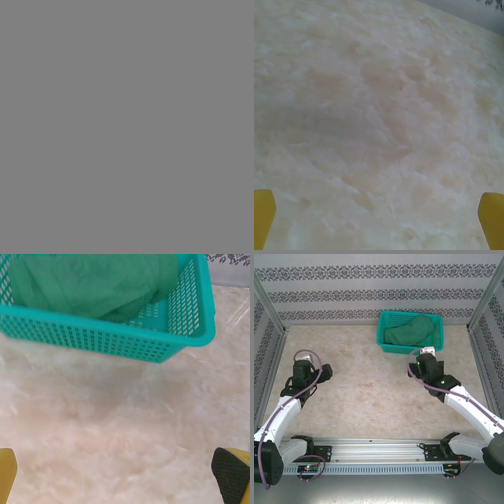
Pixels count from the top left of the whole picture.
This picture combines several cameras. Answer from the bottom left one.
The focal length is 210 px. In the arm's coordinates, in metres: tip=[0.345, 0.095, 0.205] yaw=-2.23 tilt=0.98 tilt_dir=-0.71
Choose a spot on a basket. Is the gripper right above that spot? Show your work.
Basket: pixel (106, 340)
Spot straight below the gripper: (103, 484)
Offset right in the image ≈ -0.004 m
Offset up in the image ≈ 0.184 m
Image right, in the arm's axes = (cos(yaw), sin(yaw)) = (cos(-2.23), sin(-2.23)) = (-0.612, -0.790)
Image up, in the arm's axes = (-sin(yaw), cos(yaw)) = (0.790, -0.612)
Move = offset right × image right + offset up × image up = -0.004 × (-0.612, -0.790) + 0.184 × (0.790, -0.612) = (0.148, -0.109) m
Goal = tip + move = (0.345, 0.095) + (0.148, -0.109) = (0.493, -0.014) m
Length of the move = √(0.148² + (-0.109)²) = 0.184 m
Lined up (within 0.02 m)? 0.184 ≥ 0.02, so no
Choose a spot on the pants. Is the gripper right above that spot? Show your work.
Pants: pixel (95, 282)
Spot straight below the gripper: (103, 484)
Offset right in the image ≈ -0.021 m
Offset up in the image ≈ 0.248 m
Image right, in the arm's axes = (cos(yaw), sin(yaw)) = (cos(-2.23), sin(-2.23)) = (-0.612, -0.790)
Image up, in the arm's axes = (-sin(yaw), cos(yaw)) = (0.790, -0.612)
Move = offset right × image right + offset up × image up = -0.021 × (-0.612, -0.790) + 0.248 × (0.790, -0.612) = (0.209, -0.135) m
Goal = tip + move = (0.345, 0.095) + (0.209, -0.135) = (0.554, -0.040) m
Length of the move = √(0.209² + (-0.135)²) = 0.249 m
Lined up (within 0.02 m)? 0.249 ≥ 0.02, so no
